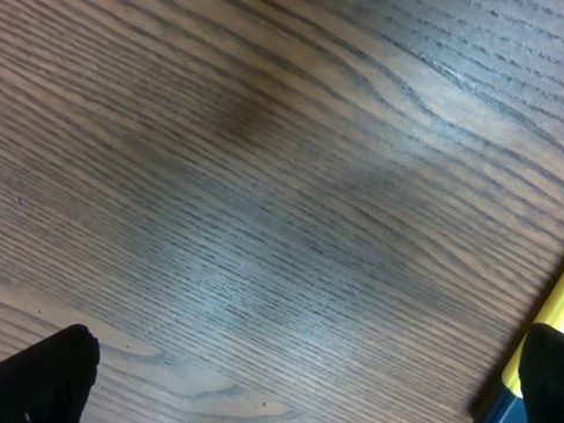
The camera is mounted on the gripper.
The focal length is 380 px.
Find the distance between pixel (451,358) and the camera. Use meters.
Answer: about 0.166 metres
Which one is more distant from the lens: pixel (535,22) or pixel (288,402)?
Answer: pixel (288,402)
Estimate the camera's range to pixel (476,111). Use meters.
Answer: about 0.132 metres
What's the camera depth reading for pixel (220,49), in meters?
Answer: about 0.137 metres
how far is it pixel (535,22) to pixel (190,59)
Use meters.
Answer: about 0.117 metres
Pixel (544,215) is how far from the camera, in meters?
Answer: about 0.140 metres
Guess how far pixel (190,59) is from the lens. Use meters.
Answer: about 0.139 metres
distance pixel (288,402) and pixel (451,358)
Use meters.
Answer: about 0.080 metres
